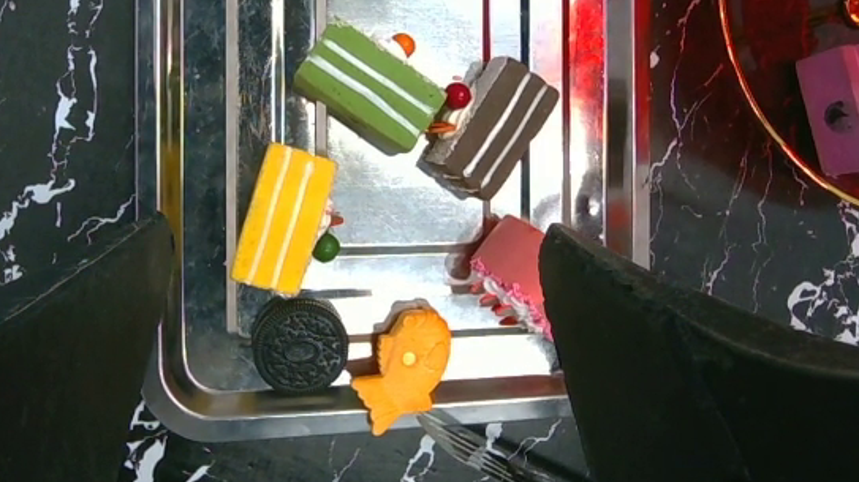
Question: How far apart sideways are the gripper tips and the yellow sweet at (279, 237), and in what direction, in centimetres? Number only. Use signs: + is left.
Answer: 3.5

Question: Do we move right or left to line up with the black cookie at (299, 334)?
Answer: left

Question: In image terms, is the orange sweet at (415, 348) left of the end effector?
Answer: No

